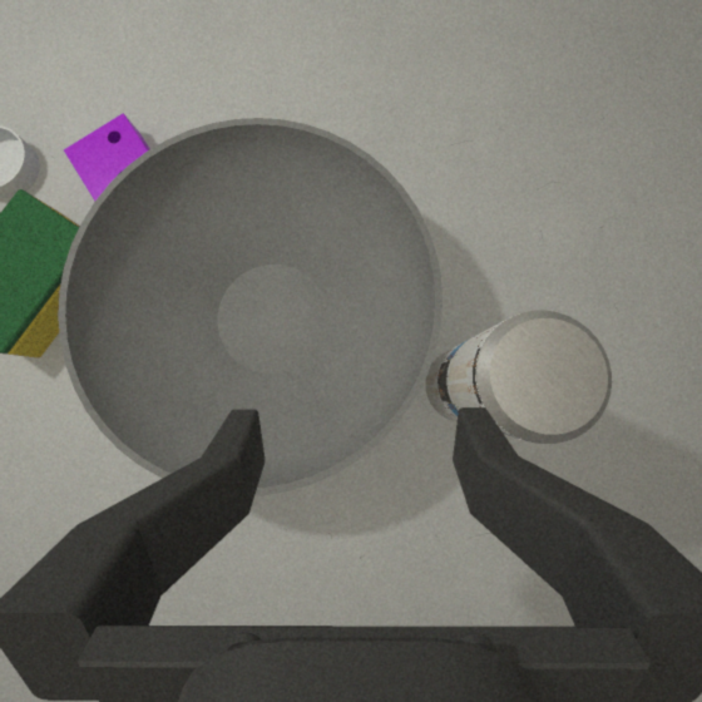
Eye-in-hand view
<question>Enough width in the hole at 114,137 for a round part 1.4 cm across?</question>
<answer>Nope</answer>
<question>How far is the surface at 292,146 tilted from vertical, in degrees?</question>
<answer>32</answer>
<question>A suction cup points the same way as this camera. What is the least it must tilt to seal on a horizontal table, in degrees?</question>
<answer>7</answer>
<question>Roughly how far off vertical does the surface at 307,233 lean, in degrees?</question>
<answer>55</answer>
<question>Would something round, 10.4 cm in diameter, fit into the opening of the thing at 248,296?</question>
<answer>Yep</answer>
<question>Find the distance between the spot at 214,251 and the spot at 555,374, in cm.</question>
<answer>23.6</answer>
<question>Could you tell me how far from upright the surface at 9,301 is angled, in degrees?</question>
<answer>90</answer>
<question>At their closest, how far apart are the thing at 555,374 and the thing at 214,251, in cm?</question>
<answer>0.8</answer>
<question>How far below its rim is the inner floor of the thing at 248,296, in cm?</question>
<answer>6.3</answer>
